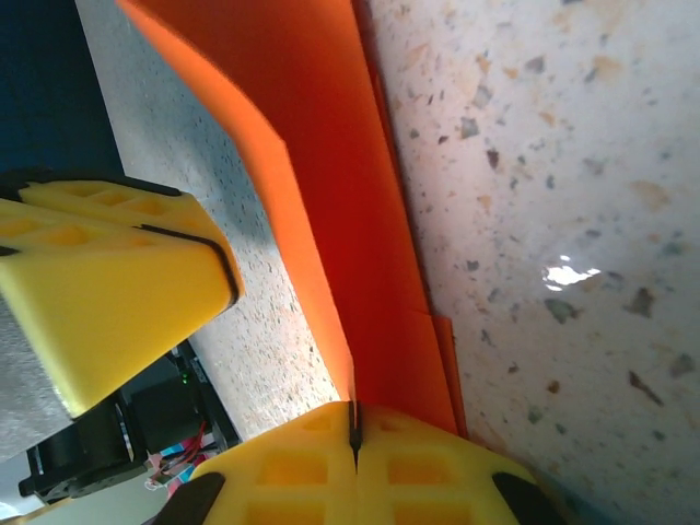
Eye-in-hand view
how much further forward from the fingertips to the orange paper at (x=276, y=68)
10 millimetres
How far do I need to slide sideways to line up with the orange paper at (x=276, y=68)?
14 millimetres to the left
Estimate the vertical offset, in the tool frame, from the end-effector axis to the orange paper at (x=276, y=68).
70 millimetres up
